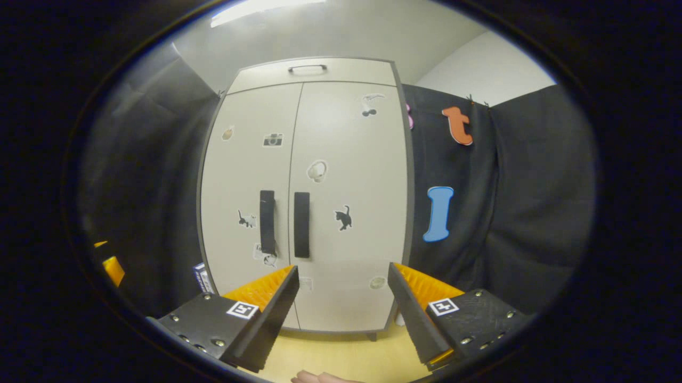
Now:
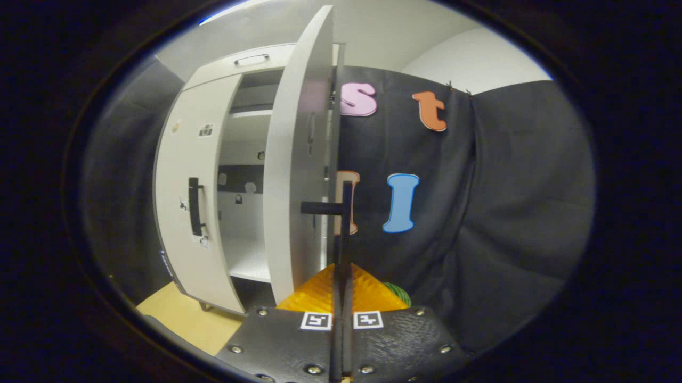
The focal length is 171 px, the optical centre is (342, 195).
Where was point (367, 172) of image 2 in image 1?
hidden
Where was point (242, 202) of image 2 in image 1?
hidden
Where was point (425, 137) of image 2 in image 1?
[456, 151]
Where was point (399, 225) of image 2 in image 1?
[437, 234]
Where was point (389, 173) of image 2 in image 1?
[429, 186]
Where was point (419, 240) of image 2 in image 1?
[453, 247]
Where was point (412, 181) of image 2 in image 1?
[447, 193]
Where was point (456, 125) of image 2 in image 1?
[480, 138]
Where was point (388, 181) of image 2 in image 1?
[428, 194]
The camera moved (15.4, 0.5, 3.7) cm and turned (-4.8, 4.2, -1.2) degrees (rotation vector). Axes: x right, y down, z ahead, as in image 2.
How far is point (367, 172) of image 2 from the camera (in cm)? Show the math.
In image 1: hidden, so can't triangulate
Estimated depth ≈ 73.4 cm
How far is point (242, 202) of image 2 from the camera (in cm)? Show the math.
In image 1: hidden, so can't triangulate
Estimated depth ≈ 61.4 cm
